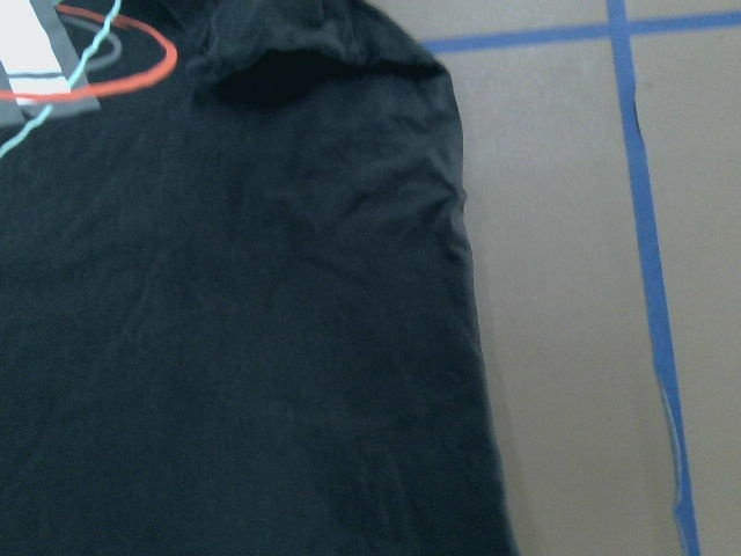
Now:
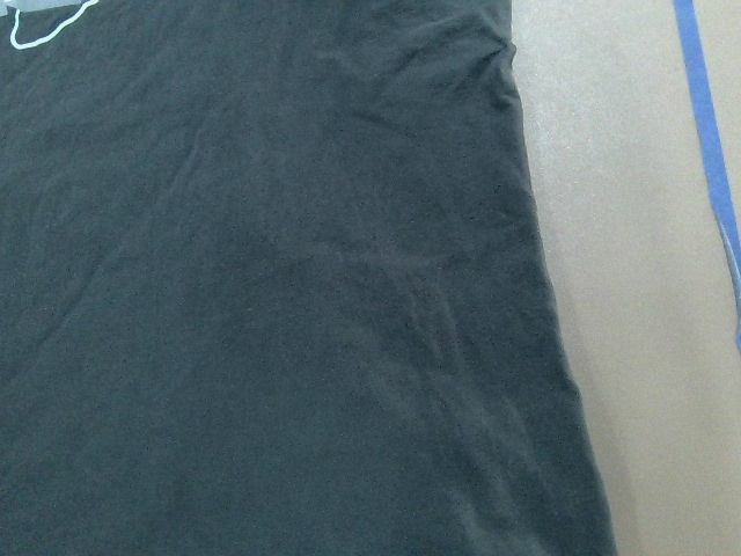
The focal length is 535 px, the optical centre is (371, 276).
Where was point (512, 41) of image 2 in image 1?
[462, 186]
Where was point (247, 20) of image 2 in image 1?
[196, 150]
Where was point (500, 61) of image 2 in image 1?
[450, 210]
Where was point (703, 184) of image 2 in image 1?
[645, 346]
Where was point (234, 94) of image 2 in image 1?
[184, 233]
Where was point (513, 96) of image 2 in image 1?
[463, 247]
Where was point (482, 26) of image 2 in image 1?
[432, 168]
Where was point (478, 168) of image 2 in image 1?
[428, 324]
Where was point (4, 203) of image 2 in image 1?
out of view
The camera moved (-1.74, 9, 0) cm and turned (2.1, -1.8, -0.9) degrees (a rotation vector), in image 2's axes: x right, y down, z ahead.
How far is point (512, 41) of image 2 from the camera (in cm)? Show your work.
Same point in image 1: (462, 186)
Lens distortion: small
Without the rotation = (462, 186) rotated by (-2.1, 1.8, 0.9) degrees = (480, 207)
Disparity in y = 207 - 41 = 166 px
Pixels from centre = 207 - 276 = -69 px
Depth = (focal length * move down - pixels from centre * move ahead) / disparity = (535 * 9 - (-69) * 0) / 166 = (4815 - 0) / 166 = 4815 / 166 = 29.0 cm
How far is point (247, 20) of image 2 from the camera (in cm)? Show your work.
Same point in image 1: (196, 150)
Lens distortion: small
Without the rotation = (196, 150) rotated by (-2.1, 1.8, 0.9) degrees = (218, 169)
Disparity in y = 169 - 20 = 149 px
Pixels from centre = 169 - 276 = -107 px
Depth = (focal length * move down - pixels from centre * move ahead) / disparity = (535 * 9 - (-107) * 0) / 149 = (4815 - 0) / 149 = 4815 / 149 = 32.3 cm
